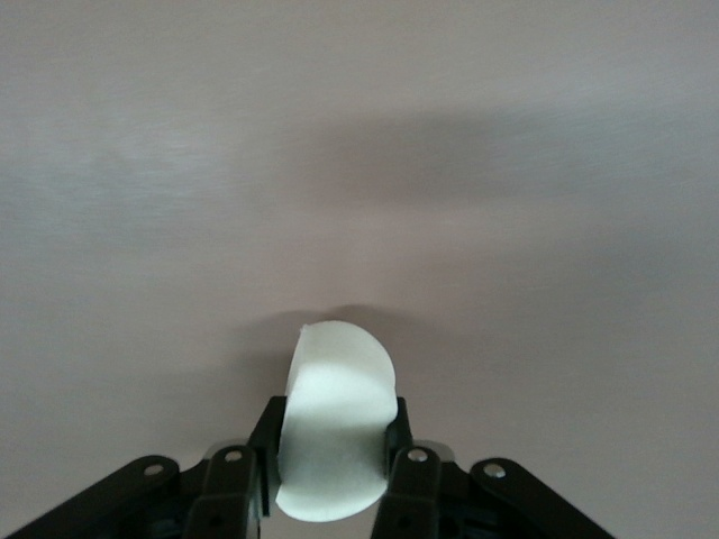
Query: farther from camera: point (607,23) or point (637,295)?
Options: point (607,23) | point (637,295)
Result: point (637,295)
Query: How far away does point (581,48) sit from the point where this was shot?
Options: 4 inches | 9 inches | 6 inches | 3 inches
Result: 6 inches
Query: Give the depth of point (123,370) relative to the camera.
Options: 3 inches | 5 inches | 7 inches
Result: 7 inches
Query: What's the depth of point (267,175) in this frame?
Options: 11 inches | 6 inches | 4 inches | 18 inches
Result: 6 inches
